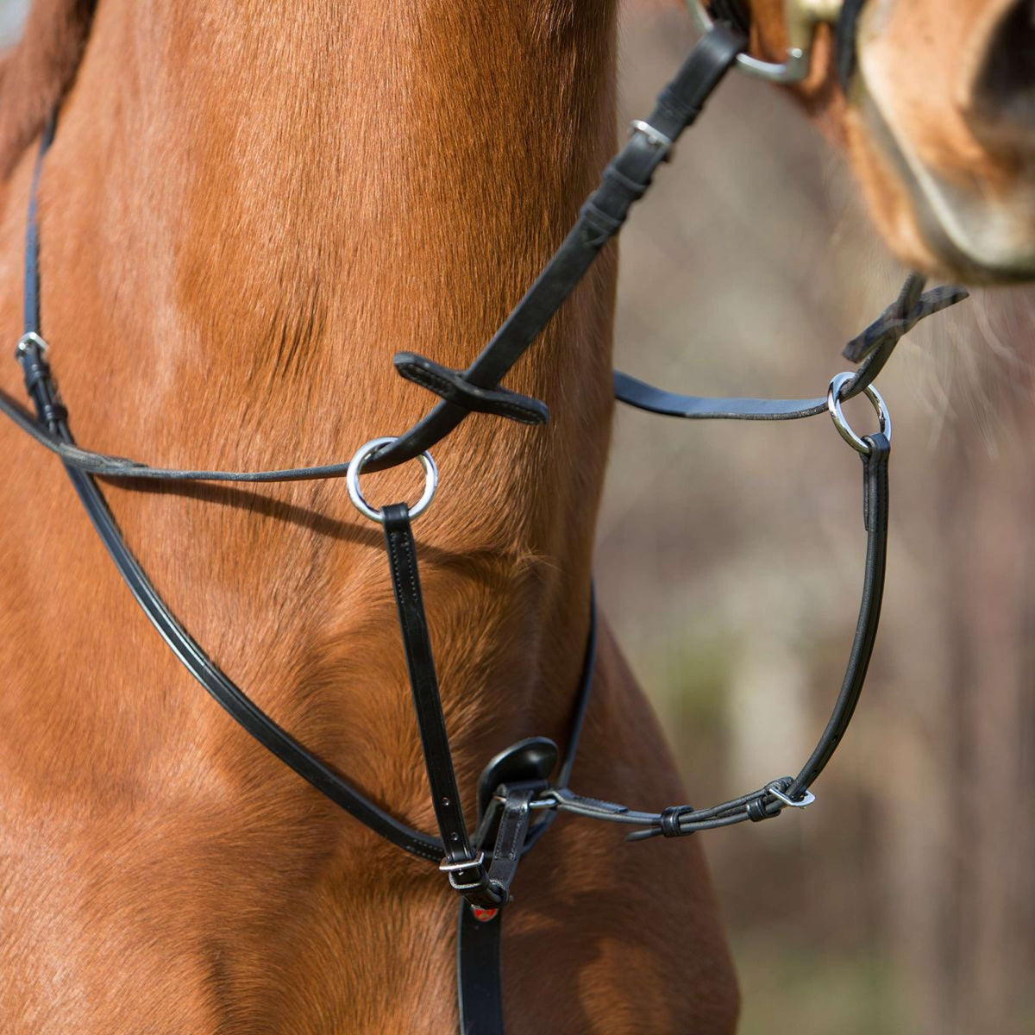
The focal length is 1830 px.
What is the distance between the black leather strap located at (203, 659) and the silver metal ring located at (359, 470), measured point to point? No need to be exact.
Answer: 127 mm
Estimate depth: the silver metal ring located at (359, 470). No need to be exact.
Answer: 824 mm
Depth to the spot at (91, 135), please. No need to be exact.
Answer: 953 mm
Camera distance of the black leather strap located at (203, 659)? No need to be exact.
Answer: 868 mm
